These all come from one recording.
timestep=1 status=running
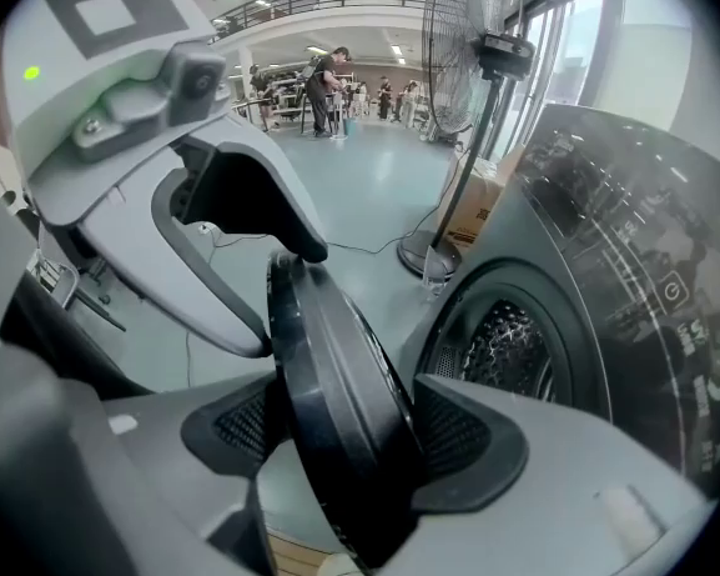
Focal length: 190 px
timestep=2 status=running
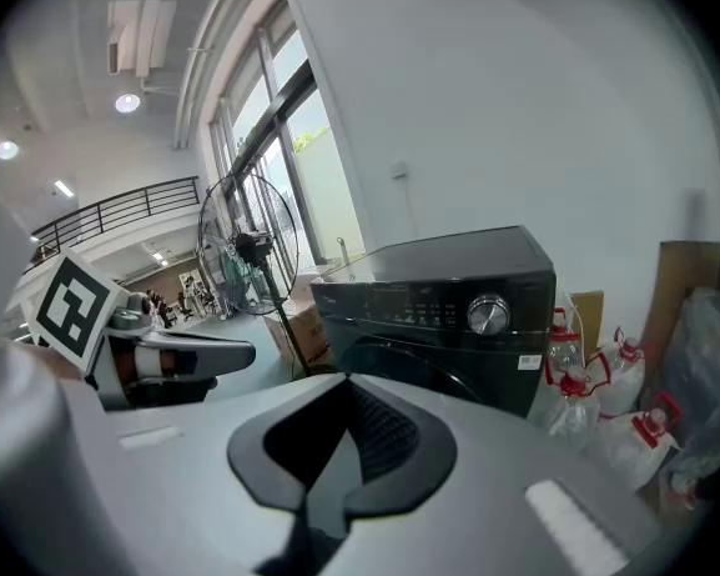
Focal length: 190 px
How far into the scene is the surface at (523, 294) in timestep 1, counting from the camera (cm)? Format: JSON {"estimate_cm": 18.9}
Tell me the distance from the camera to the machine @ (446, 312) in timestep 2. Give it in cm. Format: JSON {"estimate_cm": 30.7}
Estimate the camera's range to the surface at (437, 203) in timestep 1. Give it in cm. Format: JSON {"estimate_cm": 150.2}
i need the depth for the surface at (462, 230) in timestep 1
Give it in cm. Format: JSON {"estimate_cm": 109.0}
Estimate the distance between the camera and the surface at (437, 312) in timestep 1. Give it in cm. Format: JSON {"estimate_cm": 47.2}
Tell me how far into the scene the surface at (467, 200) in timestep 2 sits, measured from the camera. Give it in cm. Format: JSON {"estimate_cm": 79.5}
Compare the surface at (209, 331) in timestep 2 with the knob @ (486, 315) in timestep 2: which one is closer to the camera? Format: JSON {"estimate": "knob @ (486, 315) in timestep 2"}
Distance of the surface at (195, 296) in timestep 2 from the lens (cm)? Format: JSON {"estimate_cm": 353.5}
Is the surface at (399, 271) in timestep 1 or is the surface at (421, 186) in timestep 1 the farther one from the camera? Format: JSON {"estimate": "surface at (421, 186) in timestep 1"}
